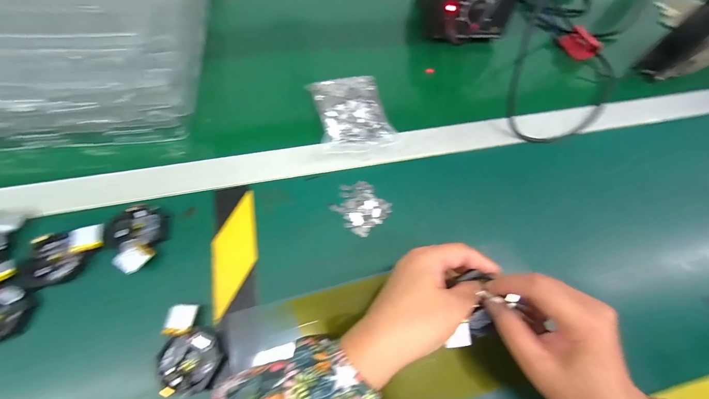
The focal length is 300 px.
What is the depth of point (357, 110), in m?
0.362
